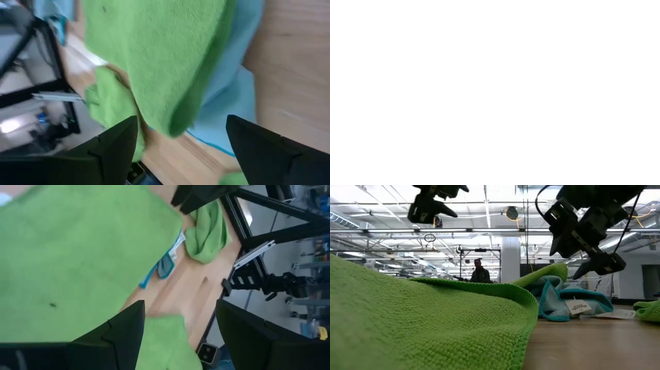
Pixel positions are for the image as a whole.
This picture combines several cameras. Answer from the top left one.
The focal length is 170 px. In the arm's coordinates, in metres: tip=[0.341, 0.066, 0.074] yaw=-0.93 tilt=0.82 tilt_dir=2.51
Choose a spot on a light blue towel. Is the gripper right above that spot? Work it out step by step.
Light blue towel: at (232, 97)
Where the gripper would land: (215, 97)
Error right in the picture ≈ 0.008 m
Error up in the picture ≈ -0.003 m
Picture right, in the arm's axes = (cos(yaw), sin(yaw)) = (cos(-0.93), sin(-0.93)) = (0.598, -0.802)
Picture up, in the arm's axes = (-sin(yaw), cos(yaw)) = (0.802, 0.598)
Move = error right · picture right + error up · picture up = 0.008 · (0.598, -0.802) + (-0.003) · (0.802, 0.598) = (0.002, -0.008) m
Goal = tip + move = (0.341, 0.066) + (0.002, -0.008) = (0.343, 0.058) m
Distance to move = √(0.002² + (-0.008)²) = 0.008 m
Lined up (within 0.02 m)? 0.008 < 0.02, so yes
